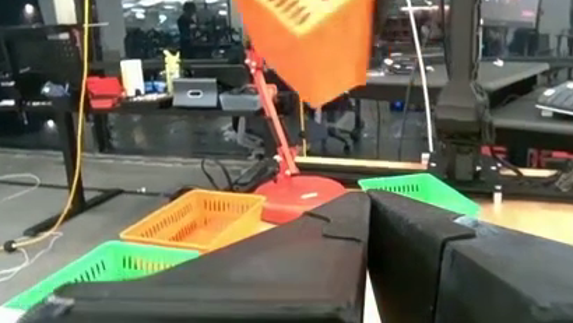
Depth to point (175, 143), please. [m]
about 3.57m

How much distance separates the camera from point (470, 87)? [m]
about 0.67m

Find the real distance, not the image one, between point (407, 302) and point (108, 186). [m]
about 3.37m

